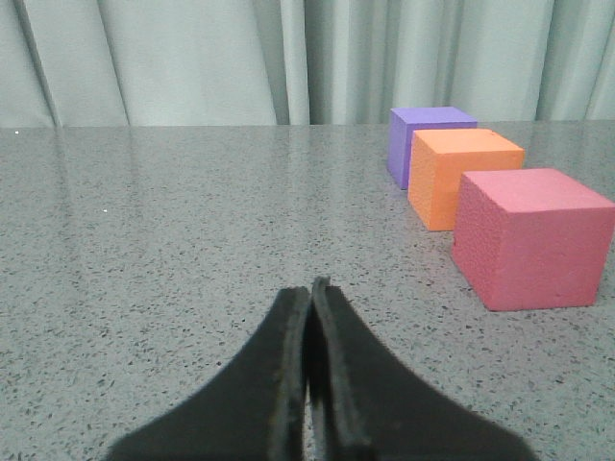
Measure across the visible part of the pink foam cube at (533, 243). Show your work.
Actual size ≈ 8.2 cm
Edge pixels: (533, 169), (533, 307)
Apparent size = 307 − 169 = 138 px
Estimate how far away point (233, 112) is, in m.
0.630
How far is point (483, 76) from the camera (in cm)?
63.4
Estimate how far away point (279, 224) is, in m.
0.356
